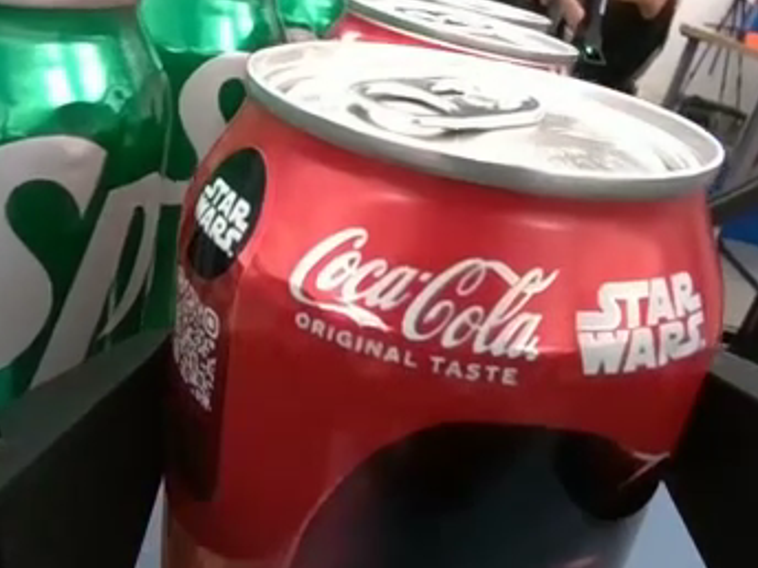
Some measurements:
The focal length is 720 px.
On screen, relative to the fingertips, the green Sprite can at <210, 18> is higher.
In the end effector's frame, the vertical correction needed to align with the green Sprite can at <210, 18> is 47mm up.
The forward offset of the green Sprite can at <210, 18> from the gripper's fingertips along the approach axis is 57mm.
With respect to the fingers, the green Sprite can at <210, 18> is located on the left.
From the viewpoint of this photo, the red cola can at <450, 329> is 66mm away.
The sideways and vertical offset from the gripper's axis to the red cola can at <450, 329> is 0mm right and 25mm up.
